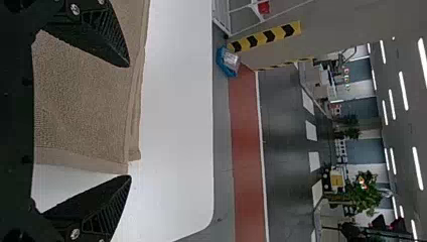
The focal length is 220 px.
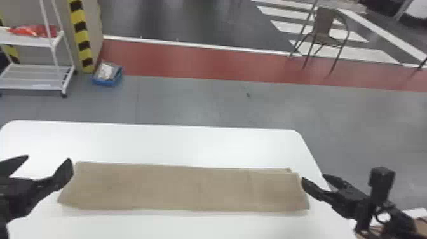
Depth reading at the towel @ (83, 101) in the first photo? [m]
0.26 m
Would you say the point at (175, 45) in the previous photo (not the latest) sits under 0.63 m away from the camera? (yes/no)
Yes
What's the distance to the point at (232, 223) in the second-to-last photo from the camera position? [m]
2.14 m
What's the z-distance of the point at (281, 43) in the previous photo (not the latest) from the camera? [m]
2.32 m
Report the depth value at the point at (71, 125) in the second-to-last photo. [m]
0.25 m
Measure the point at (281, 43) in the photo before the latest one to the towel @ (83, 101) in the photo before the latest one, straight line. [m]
2.37 m
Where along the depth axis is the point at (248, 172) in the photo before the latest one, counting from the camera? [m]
2.57 m
